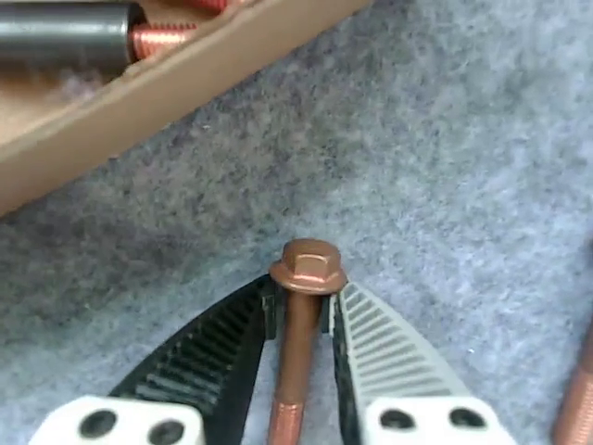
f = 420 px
nearest pick (point (x=307, y=54), point (x=197, y=406)):
point (x=197, y=406)
est. distance point (x=307, y=54) to point (x=420, y=186) (inches):
2
estimated depth of point (x=523, y=165) (inches):
5
point (x=447, y=260) depth (inches):
5
point (x=574, y=260) camera range (inches):
5
straight-line distance point (x=574, y=260) to point (x=491, y=289) (inches):
1
distance camera to point (x=420, y=186) (inches):
5
